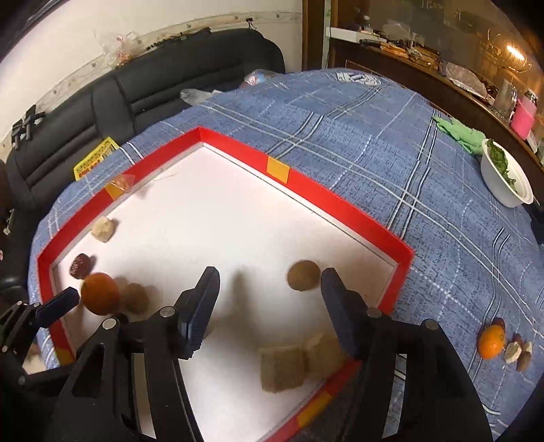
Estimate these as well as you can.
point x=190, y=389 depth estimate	96 mm
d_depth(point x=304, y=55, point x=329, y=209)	807 mm
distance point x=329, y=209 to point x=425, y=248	100 mm
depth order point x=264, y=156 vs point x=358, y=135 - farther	point x=358, y=135
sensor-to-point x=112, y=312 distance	115 mm
